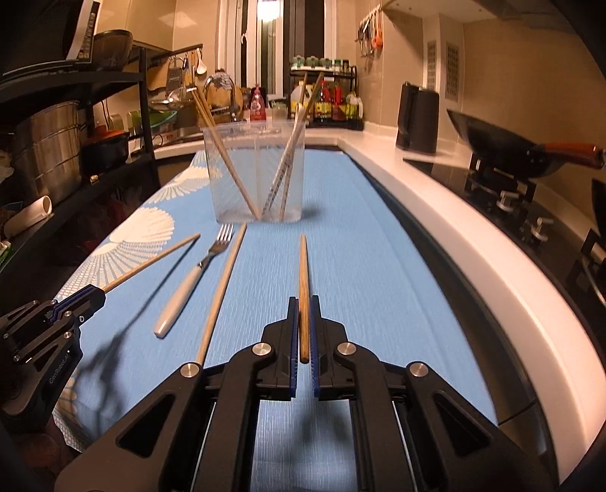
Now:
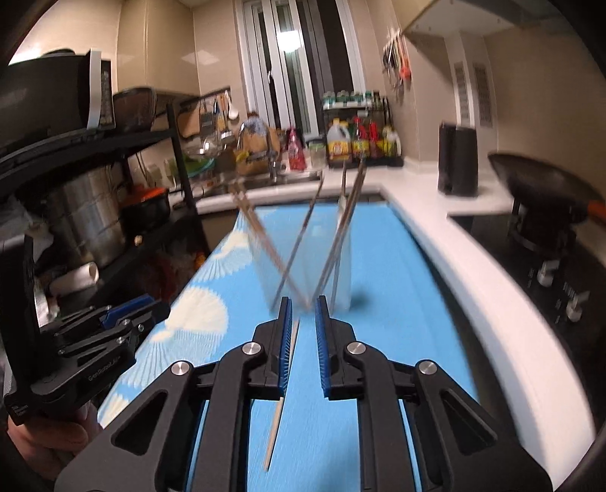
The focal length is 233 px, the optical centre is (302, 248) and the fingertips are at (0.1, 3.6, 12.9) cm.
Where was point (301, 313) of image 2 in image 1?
[250, 220]
